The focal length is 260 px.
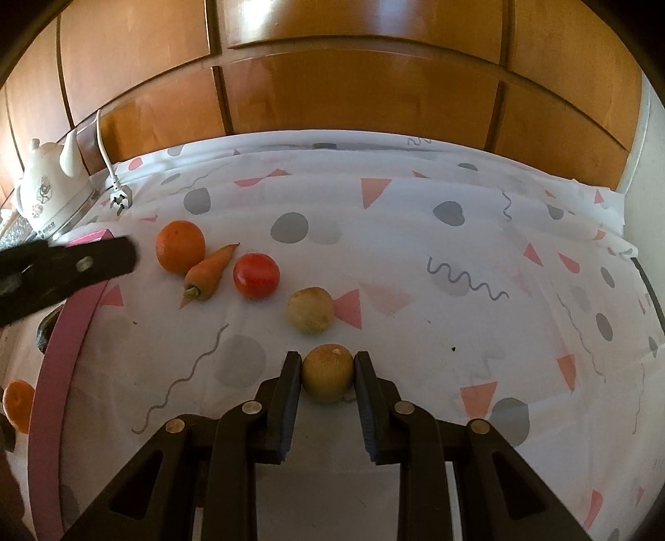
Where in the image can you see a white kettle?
[50, 195]

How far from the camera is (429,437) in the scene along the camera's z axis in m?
0.06

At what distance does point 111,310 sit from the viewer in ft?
0.48

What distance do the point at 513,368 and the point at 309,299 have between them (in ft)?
0.42

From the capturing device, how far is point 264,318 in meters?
0.15

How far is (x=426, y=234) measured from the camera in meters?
0.19

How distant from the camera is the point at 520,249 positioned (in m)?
0.18

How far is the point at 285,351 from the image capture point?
0.14 meters

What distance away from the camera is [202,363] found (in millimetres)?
128

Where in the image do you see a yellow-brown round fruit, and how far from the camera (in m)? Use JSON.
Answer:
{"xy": [328, 372], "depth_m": 0.109}

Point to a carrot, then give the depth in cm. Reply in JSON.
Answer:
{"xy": [209, 271], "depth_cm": 15.6}

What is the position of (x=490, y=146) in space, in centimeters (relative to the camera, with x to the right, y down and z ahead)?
(24.5, -21.4, 27.9)

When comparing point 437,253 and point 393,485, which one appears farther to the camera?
point 437,253

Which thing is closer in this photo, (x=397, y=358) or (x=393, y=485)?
(x=393, y=485)

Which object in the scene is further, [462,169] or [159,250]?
[462,169]

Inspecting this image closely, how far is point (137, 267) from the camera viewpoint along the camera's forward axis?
0.569ft

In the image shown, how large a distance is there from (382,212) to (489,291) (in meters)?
0.11

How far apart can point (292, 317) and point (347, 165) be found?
20.1 cm

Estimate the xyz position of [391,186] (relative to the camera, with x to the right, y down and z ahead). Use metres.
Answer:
(0.054, -0.087, 0.196)

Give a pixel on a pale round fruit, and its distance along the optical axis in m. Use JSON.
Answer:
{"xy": [311, 310], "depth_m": 0.131}

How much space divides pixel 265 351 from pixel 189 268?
8.6 cm

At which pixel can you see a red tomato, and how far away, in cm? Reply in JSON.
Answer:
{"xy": [255, 275], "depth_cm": 14.6}
